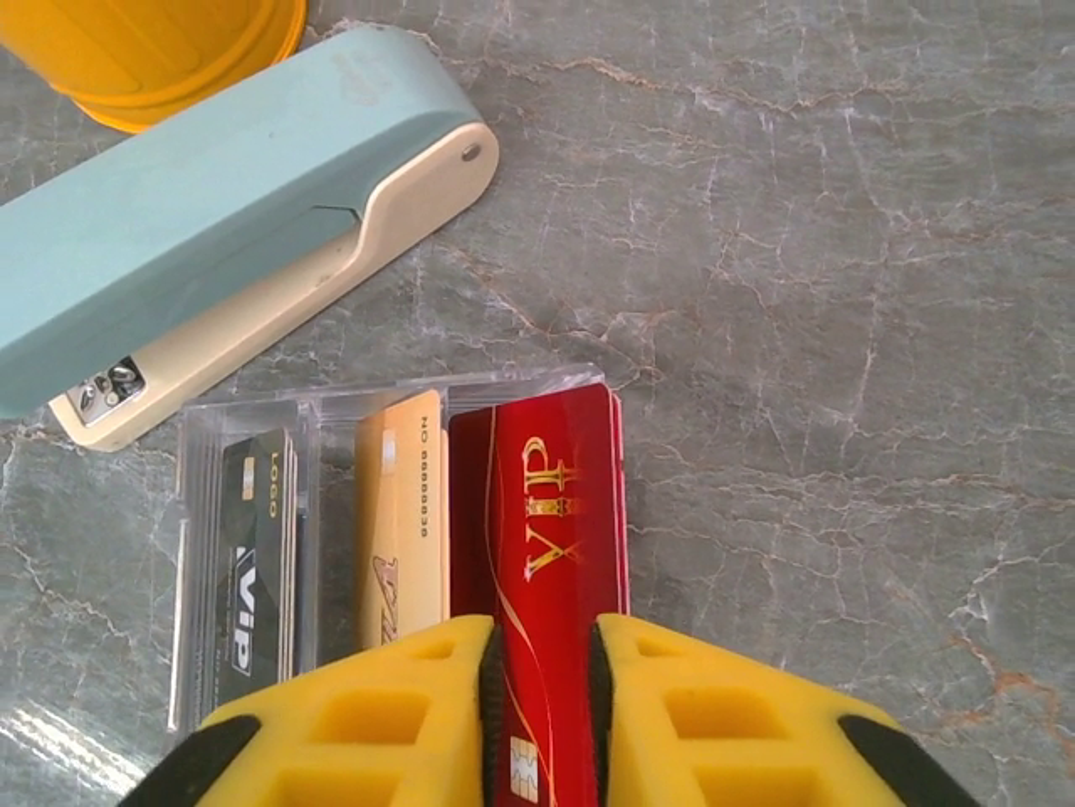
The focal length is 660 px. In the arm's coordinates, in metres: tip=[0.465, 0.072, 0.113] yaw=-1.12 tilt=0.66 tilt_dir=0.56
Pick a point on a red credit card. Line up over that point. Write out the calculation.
Red credit card: pixel (534, 474)
Where the gripper would land: (560, 617)
Offset right in the picture ≈ -0.005 m
Offset up in the picture ≈ 0.027 m
Picture right, in the arm's axes = (cos(yaw), sin(yaw)) = (cos(-1.12), sin(-1.12)) = (0.436, -0.900)
Picture up, in the arm's axes = (-sin(yaw), cos(yaw)) = (0.900, 0.436)
Move = offset right × picture right + offset up × picture up = -0.005 × (0.436, -0.900) + 0.027 × (0.900, 0.436) = (0.022, 0.016) m
Goal = tip + move = (0.465, 0.072) + (0.022, 0.016) = (0.487, 0.088) m
Length of the move = √(0.022² + 0.016²) = 0.027 m
Lined up to begin with (within 0.02 m)? 0.027 ≥ 0.02, so no
